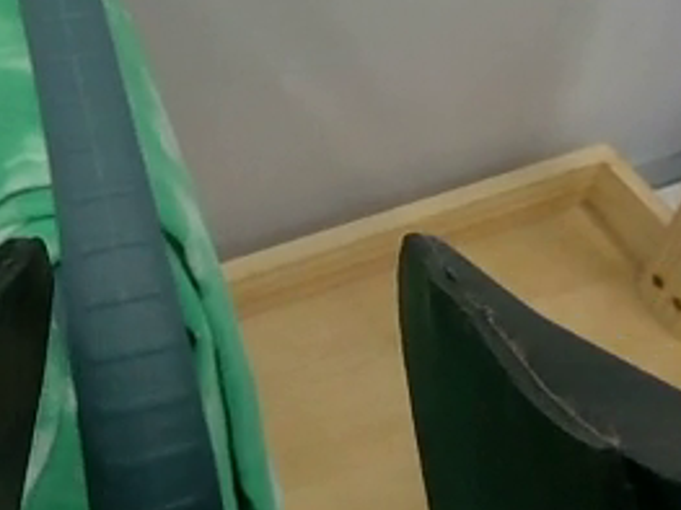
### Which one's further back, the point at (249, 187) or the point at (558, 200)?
Probably the point at (558, 200).

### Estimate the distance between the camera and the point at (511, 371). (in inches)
Its depth is about 3.7 in.

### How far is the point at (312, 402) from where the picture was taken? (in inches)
It's about 25.6 in away.

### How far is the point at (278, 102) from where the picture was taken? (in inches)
Maybe 23.4 in.

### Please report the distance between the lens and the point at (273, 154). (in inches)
The depth is 24.7 in.

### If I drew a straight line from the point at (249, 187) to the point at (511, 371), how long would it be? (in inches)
Roughly 21.8 in in a straight line.

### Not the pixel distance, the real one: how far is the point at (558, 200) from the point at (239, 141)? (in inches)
10.7 in or so.

